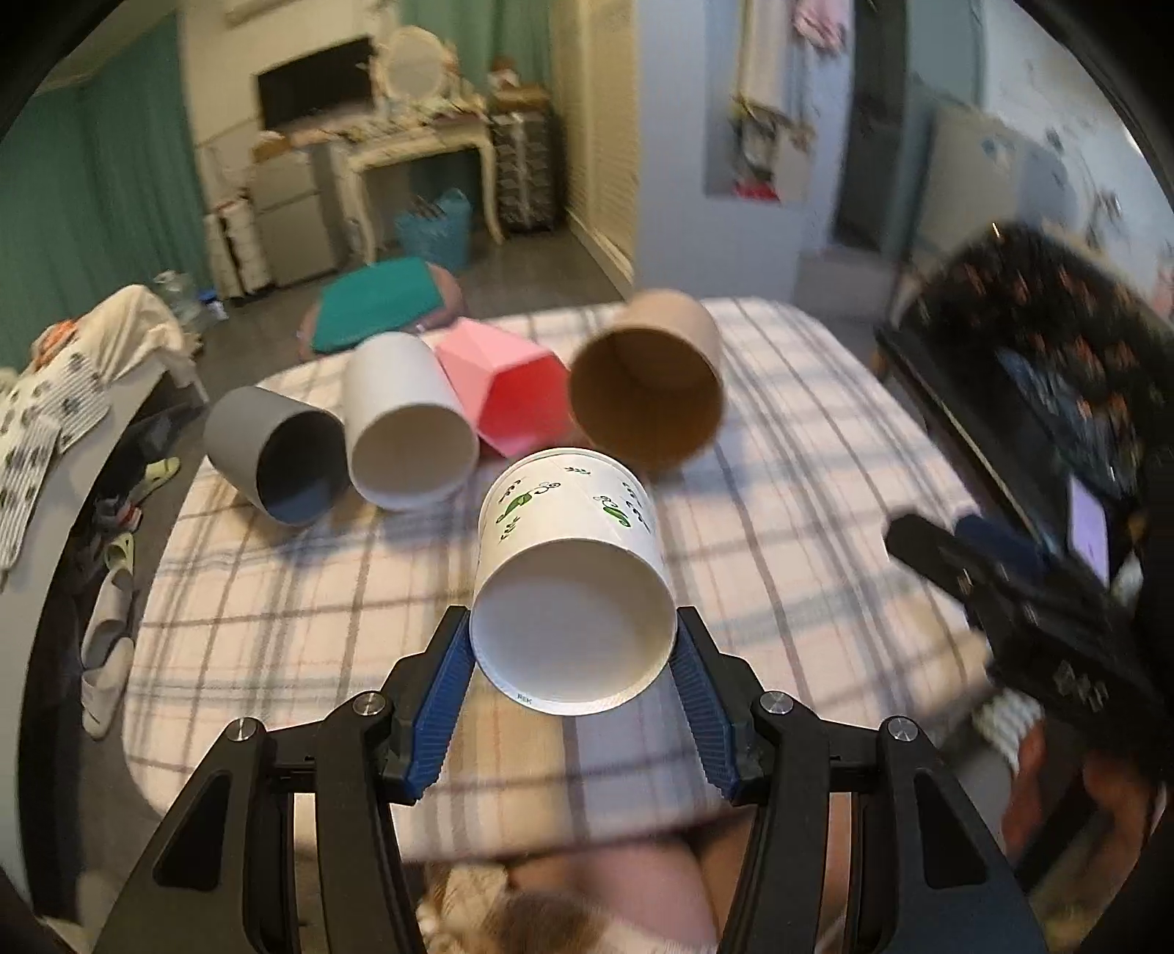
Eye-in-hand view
Would you mind estimating how wide the white paper cup near (572, 624) is? -> 45 millimeters
Which of the white paper cup near (572, 624) and the grey cup near (279, 448) is at the front, depth-wise? -> the white paper cup
If I'm looking through this camera, how far away is the green cushion? -> 570 millimeters
